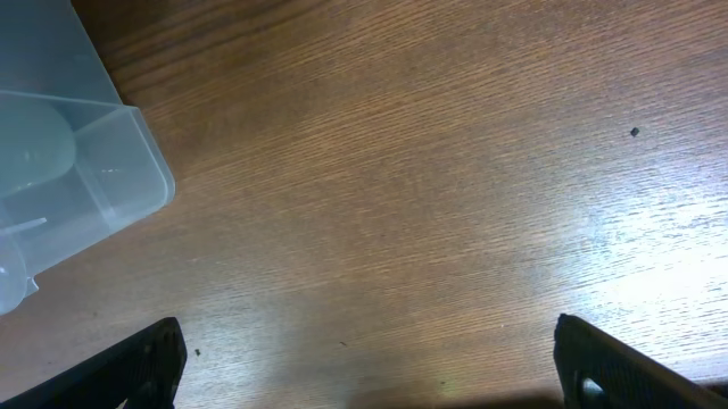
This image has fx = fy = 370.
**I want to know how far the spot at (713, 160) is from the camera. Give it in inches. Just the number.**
8.2

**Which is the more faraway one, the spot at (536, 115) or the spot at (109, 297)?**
spot at (109, 297)

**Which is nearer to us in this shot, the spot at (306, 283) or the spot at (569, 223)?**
spot at (569, 223)

